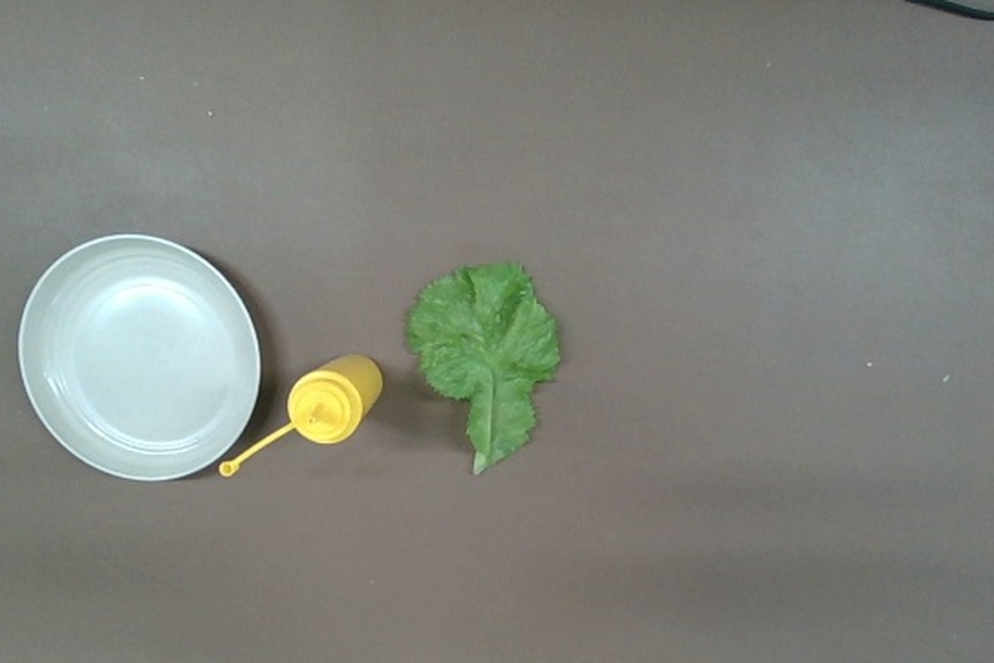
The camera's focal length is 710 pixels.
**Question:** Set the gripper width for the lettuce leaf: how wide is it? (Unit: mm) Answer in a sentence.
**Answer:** The physical width of the lettuce leaf comes out to 107 millimetres.

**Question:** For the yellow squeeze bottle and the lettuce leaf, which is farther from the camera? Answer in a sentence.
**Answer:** Looking at the yellow squeeze bottle and the lettuce leaf, the one further back is the lettuce leaf.

